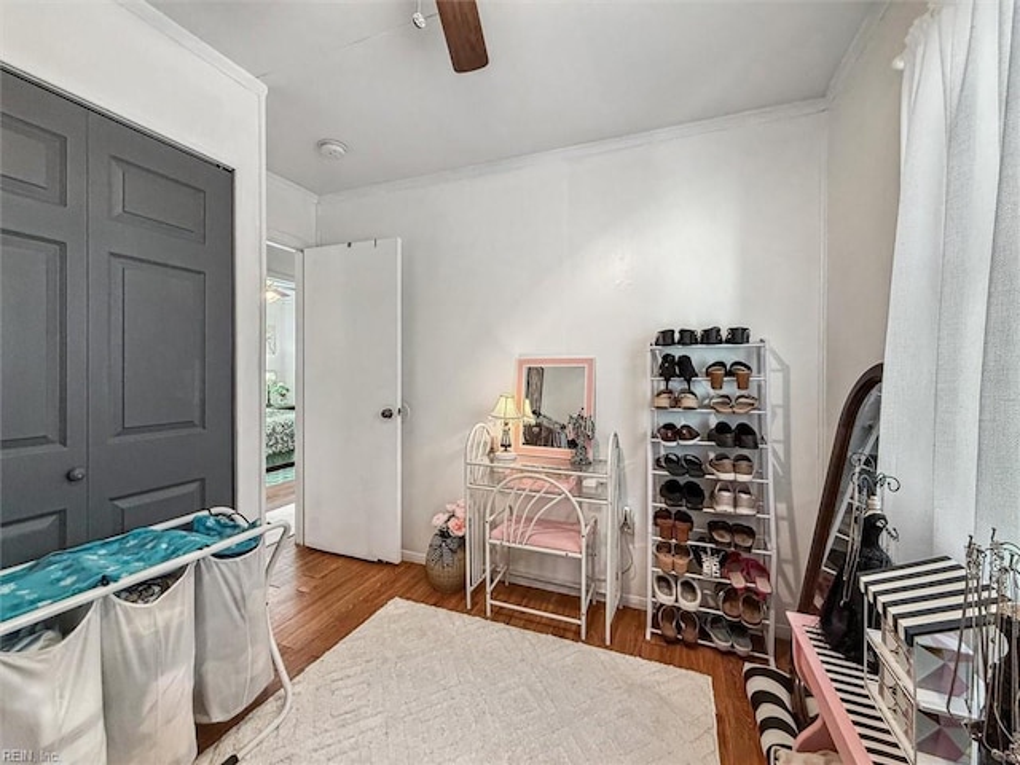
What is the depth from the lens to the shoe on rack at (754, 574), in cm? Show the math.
Edge pixels: (747, 557), (765, 596)
Actual span parallel to the image plane ~ 19.4 cm
Span in the image = sqrt((765 - 747)**2 + (596 - 557)**2) = 43 px
Focal length ~ 400 px
Depth = focal length * actual span / span in the image = 400 * 19.4 / 43 = 180.5 cm
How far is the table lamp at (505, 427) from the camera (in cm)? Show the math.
Edge pixels: (503, 394), (510, 458)
Actual span parallel to the image plane ~ 36.4 cm
Span in the image = sqrt((510 - 503)**2 + (458 - 394)**2) = 64 px
Depth = focal length * actual span / span in the image = 400 * 36.4 / 64 = 227.5 cm
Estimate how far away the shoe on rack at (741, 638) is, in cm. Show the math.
Edge pixels: (739, 622), (742, 657)
Actual span parallel to the image plane ~ 15.7 cm
Span in the image = sqrt((742 - 739)**2 + (657 - 622)**2) = 35 px
Depth = focal length * actual span / span in the image = 400 * 15.7 / 35 = 179.4 cm
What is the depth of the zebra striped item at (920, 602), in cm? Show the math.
Edge pixels: (862, 590), (965, 590)
Actual span parallel to the image plane ~ 19.8 cm
Span in the image = 965 - 862 = 103 px
Depth = focal length * actual span / span in the image = 400 * 19.8 / 103 = 76.9 cm
